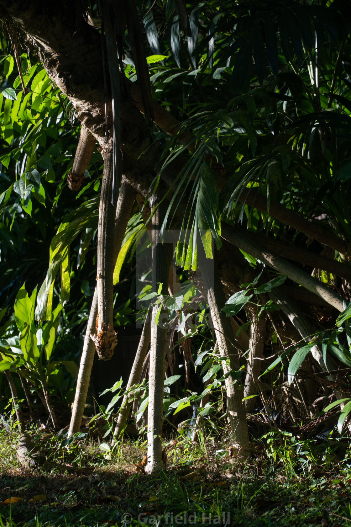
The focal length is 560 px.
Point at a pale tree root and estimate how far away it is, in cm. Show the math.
Location: (158, 348)
Edges: (154, 470), (162, 206)
Size in the image = √((162 - 154)² + (470 - 206)²) = 264 px
Real size ≈ 120.0 cm
Distance = focal length · real size / size in the image = 560 · 120.0 / 264 = 254.5 cm
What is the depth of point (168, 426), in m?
3.356
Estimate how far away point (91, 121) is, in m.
2.632
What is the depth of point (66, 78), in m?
2.537
